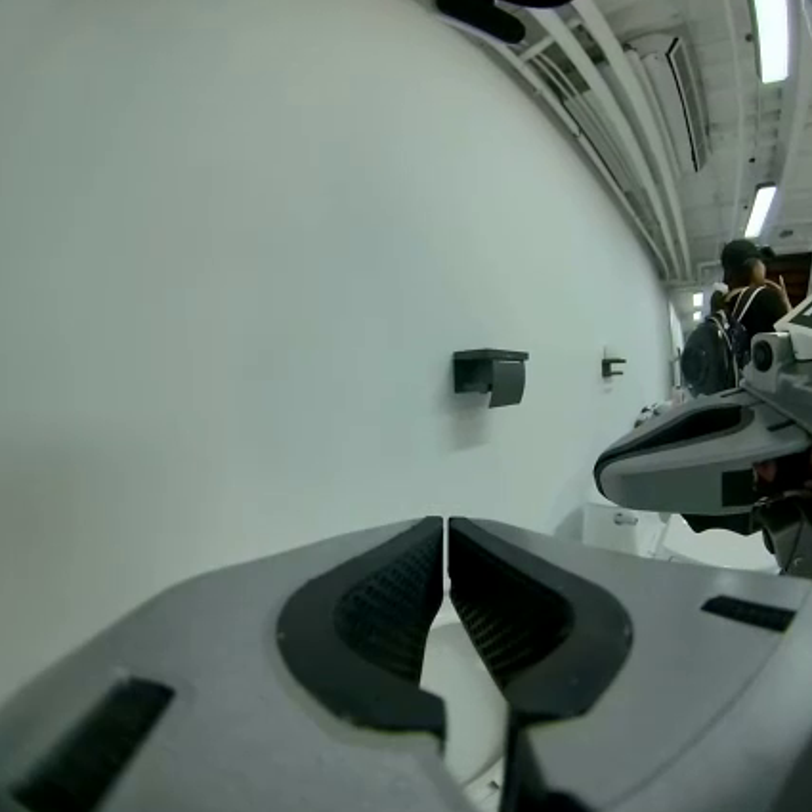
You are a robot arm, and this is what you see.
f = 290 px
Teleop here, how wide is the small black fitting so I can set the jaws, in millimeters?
101 mm
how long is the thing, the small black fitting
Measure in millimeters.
172 mm
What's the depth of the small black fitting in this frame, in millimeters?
620 mm
